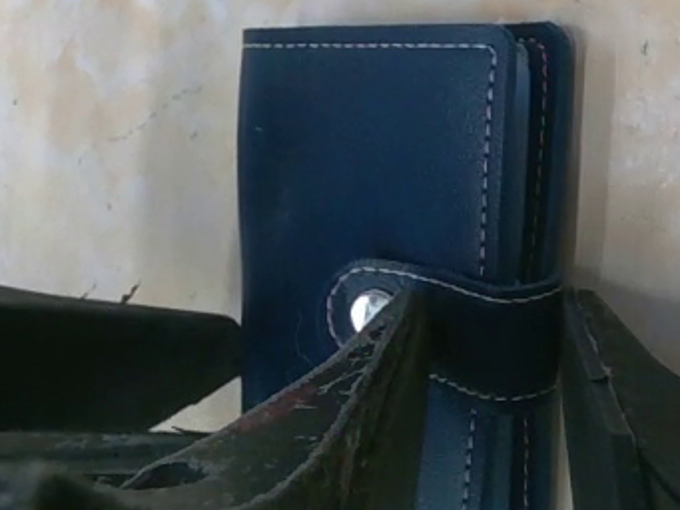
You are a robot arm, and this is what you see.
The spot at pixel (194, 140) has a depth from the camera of 23.5 centimeters.
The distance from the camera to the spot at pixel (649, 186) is 13.6 centimeters.
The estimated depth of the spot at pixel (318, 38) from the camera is 17.2 centimeters.
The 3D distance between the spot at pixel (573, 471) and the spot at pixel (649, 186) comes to 4.8 centimeters.
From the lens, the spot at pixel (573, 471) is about 13.8 centimeters away.
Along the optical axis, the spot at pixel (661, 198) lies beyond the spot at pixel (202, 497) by 6.4 centimeters.
